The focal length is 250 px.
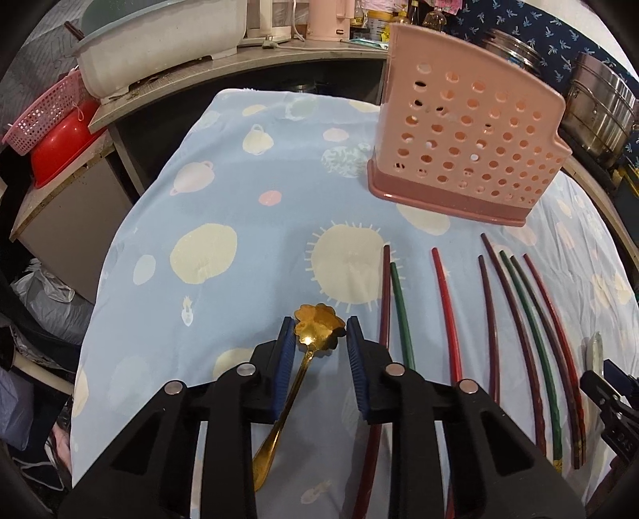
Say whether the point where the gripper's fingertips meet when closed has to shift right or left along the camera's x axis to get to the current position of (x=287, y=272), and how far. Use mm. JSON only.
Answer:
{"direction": "left", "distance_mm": 21}

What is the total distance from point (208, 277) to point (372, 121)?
265 mm

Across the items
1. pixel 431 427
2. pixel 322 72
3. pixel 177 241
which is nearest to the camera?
pixel 431 427

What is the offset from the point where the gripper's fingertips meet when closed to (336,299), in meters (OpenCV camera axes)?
(0.010, -0.010, 0.020)

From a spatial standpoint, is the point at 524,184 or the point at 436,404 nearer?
the point at 436,404

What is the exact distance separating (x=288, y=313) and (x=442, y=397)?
0.099 meters

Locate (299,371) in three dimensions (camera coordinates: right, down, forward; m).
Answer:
(-0.012, 0.062, 0.126)

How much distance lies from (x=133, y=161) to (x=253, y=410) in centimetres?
55.2

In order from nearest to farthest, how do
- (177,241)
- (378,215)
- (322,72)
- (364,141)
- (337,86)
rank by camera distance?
(177,241), (378,215), (364,141), (322,72), (337,86)

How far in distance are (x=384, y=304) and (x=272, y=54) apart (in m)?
0.528

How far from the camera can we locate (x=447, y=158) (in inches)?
6.33

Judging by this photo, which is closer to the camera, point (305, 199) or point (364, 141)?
point (305, 199)

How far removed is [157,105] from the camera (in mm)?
328

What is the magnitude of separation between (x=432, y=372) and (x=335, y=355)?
2.39 inches

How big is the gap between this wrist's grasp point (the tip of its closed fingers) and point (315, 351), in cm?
1.8

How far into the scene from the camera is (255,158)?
22.8cm

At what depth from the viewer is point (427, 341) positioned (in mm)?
137

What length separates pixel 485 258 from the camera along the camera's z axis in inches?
6.86

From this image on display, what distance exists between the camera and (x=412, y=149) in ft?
0.540

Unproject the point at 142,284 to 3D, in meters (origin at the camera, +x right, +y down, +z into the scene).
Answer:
(-0.129, 0.018, 0.144)

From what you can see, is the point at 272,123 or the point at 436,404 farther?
the point at 272,123

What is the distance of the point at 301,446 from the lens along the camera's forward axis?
0.101 meters

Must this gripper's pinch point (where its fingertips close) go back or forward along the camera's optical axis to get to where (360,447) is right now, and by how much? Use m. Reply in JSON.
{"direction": "back", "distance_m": 0.029}

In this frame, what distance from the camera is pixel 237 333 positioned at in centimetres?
13.4

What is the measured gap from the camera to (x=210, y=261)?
15.9cm

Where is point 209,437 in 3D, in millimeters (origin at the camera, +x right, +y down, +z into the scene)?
(-28, 45, 45)
